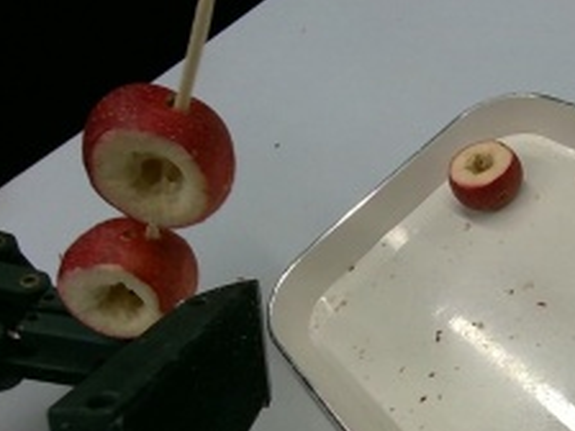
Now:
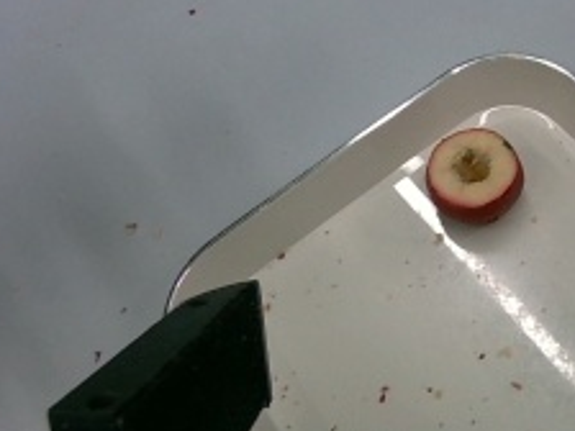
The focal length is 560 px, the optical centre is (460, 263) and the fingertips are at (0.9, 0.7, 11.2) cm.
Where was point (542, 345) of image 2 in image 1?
[557, 273]
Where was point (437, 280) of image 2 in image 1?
[469, 252]
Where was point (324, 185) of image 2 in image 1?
[376, 210]
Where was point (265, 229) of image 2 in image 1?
[334, 250]
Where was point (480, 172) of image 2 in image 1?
[486, 165]
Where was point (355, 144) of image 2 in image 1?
[397, 175]
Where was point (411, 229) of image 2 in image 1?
[447, 225]
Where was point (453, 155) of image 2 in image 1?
[465, 160]
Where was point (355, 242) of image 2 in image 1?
[405, 244]
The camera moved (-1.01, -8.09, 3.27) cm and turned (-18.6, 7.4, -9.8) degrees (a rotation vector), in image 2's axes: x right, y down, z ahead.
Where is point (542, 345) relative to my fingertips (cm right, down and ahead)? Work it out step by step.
Match in image 1: (557, 273)
Lens distortion: small
Corrected for the turn = (557, 273) rotated by (18.6, -7.4, 9.8) degrees = (499, 99)
Shift in y = 99 − 345 = -246 px
Pixels from centre = 99 − 263 = -164 px
Depth = (focal length × move down − pixels from centre × move ahead) / shift = (560 × (-8.09) − (-164) × 3.27) / (-246) = (-4530.4 − (-536.28)) / (-246) = -3994.12 / (-246) = 16.2 cm
Right of the camera = (x − centre x) × depth / focal length = (542 − 460) × 16.2 / 560 = 2.4 cm
Down from the camera = (y − centre y) × depth / focal length = (345 − 263) × 16.2 / 560 = 2.4 cm
Offset = (right, down, depth) − fingertips = (2.4, 2.4, 16.2) − (0.9, 0.7, 11.2) = (1.5, 1.7, 5.0) cm
Would closing now pinch that exact spot? no
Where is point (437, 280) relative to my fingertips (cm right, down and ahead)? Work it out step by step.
Match in image 1: (469, 252)
Lens distortion: small
Corrected for the turn = (469, 252) rotated by (18.6, -7.4, 9.8) degrees = (413, 58)
Shift in y = 58 − 280 = -222 px
Pixels from centre = 58 − 263 = -205 px
Depth = (focal length × move down − pixels from centre × move ahead) / shift = (560 × (-8.09) − (-205) × 3.27) / (-222) = (-4530.4 − (-670.35)) / (-222) = -3860.05 / (-222) = 17.4 cm
Right of the camera = (x − centre x) × depth / focal length = (437 − 460) × 17.4 / 560 = -0.7 cm
Down from the camera = (y − centre y) × depth / focal length = (280 − 263) × 17.4 / 560 = 0.5 cm
Offset = (right, down, depth) − fingertips = (-0.7, 0.5, 17.4) − (0.9, 0.7, 11.2) = (-1.6, -0.2, 6.2) cm
Would closing now pinch that exact spot? no
